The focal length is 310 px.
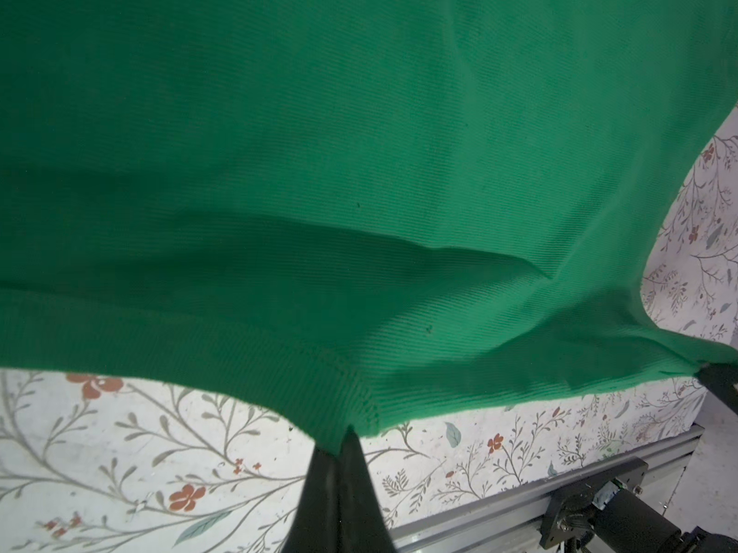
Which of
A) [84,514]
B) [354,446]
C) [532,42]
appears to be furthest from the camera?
[532,42]

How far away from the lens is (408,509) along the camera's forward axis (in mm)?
244

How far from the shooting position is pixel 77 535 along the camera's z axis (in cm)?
13.0

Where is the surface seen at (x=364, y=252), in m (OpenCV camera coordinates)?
(-0.003, -0.011, 0.148)

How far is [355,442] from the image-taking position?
80 mm

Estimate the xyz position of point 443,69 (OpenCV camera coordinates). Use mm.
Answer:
(33, -89, 145)

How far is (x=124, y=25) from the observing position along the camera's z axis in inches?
3.57

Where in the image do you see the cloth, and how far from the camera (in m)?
(307, 191), 0.131 m

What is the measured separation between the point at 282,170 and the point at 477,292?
11.4cm

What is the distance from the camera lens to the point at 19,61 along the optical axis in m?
0.081

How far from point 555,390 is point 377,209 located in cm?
15.2

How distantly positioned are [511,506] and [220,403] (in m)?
0.316

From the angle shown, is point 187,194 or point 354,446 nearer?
point 354,446

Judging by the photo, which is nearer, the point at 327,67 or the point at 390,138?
the point at 327,67

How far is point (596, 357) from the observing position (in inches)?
8.76

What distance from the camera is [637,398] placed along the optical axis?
0.403m

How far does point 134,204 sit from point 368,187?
0.304 ft

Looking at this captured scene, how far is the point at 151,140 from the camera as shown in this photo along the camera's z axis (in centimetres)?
10.1
